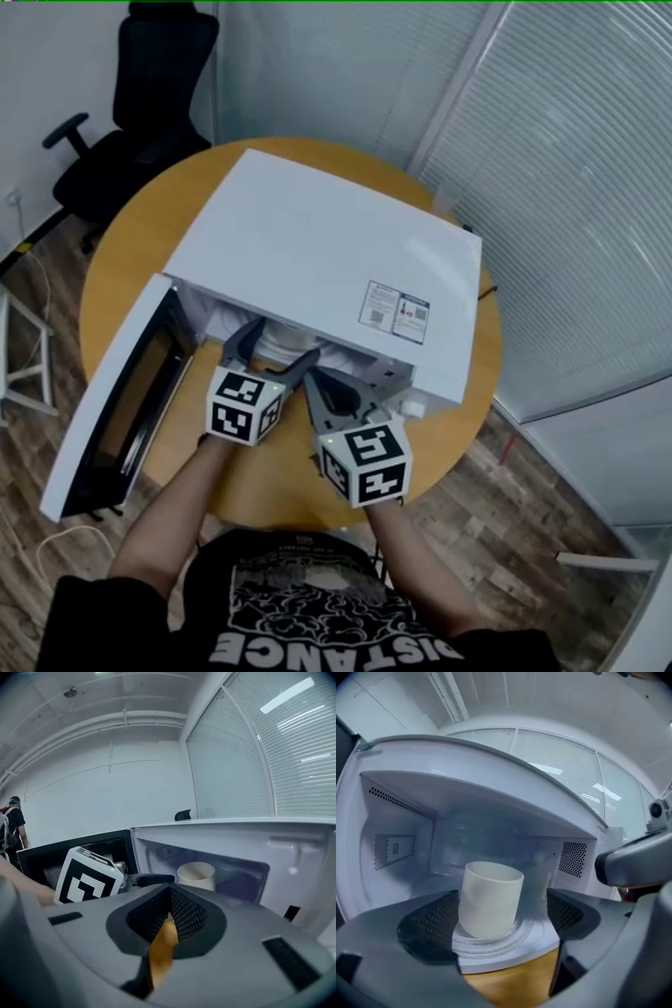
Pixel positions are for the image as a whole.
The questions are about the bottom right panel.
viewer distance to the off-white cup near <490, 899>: 0.102 m
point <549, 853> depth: 0.209 m
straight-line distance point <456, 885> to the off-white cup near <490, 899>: 0.196 m
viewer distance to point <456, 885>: 0.247 m
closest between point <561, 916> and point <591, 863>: point <561, 916>
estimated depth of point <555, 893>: 0.070 m
